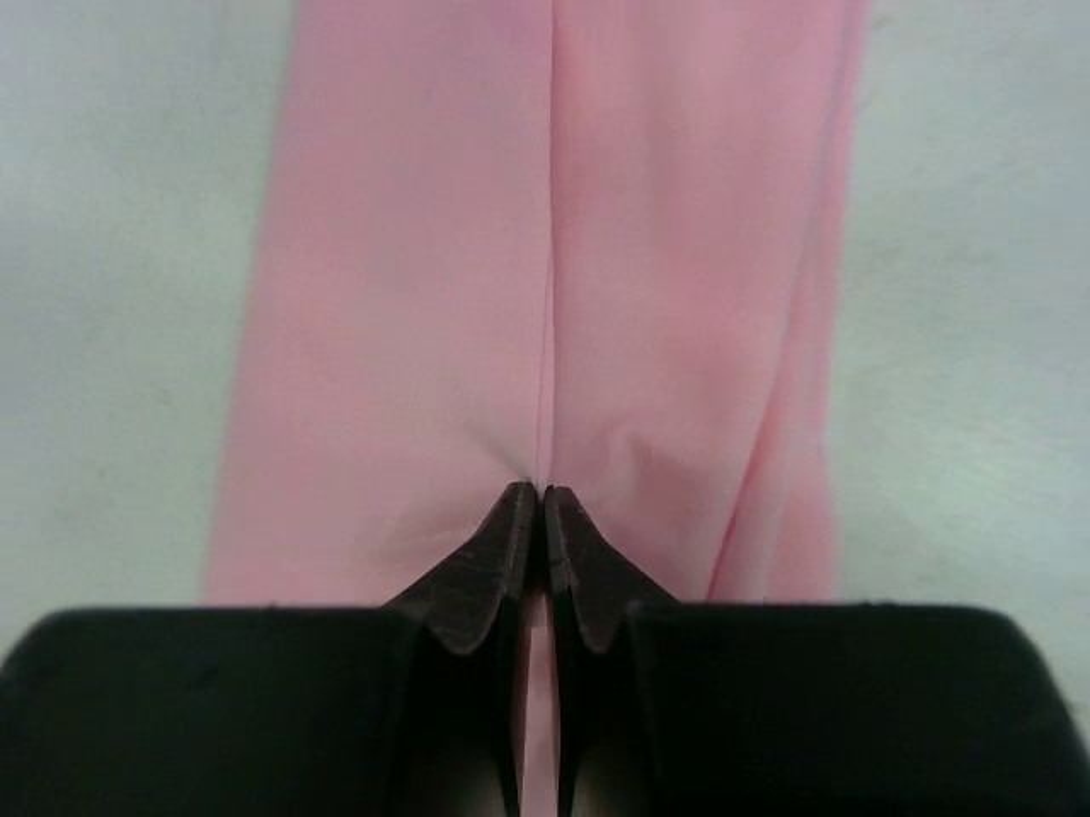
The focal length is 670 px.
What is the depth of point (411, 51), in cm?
20.2
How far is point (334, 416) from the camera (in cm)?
20.0
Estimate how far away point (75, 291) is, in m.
0.218
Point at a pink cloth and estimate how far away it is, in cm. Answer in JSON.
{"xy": [550, 242], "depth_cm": 19.9}
